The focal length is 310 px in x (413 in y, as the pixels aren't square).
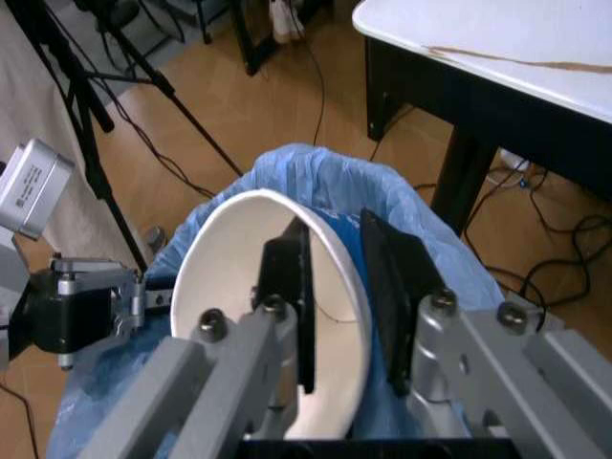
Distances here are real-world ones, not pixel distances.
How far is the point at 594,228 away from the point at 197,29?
2.419m

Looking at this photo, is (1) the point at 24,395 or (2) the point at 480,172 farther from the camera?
(1) the point at 24,395

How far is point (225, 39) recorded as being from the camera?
209.4 cm

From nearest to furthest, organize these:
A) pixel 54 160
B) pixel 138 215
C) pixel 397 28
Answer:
pixel 54 160 < pixel 397 28 < pixel 138 215

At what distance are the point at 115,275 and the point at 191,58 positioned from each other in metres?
2.166

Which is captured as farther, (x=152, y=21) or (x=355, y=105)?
(x=152, y=21)

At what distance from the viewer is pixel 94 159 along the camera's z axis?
774mm

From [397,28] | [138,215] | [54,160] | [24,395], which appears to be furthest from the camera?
[138,215]

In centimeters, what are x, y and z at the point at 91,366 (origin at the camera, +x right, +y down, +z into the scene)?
(-14.0, 6.6, 20.1)

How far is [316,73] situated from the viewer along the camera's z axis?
1701 mm

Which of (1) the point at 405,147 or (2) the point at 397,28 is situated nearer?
(2) the point at 397,28

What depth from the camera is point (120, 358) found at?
0.699 feet

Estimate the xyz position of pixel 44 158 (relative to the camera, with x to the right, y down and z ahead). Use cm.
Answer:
(-15.4, -3.3, 18.2)

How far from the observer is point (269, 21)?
6.585ft

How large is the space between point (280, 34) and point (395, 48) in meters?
1.576

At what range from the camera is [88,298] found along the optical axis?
18.4 cm

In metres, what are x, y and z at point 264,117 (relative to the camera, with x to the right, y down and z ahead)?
(-0.203, -0.445, 1.593)

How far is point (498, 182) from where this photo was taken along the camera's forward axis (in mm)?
1109

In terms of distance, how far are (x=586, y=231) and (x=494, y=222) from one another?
0.251 metres

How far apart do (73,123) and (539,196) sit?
1.392m

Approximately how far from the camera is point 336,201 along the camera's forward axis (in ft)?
0.737

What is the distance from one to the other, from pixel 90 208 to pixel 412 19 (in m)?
0.836

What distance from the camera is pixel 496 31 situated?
207 millimetres
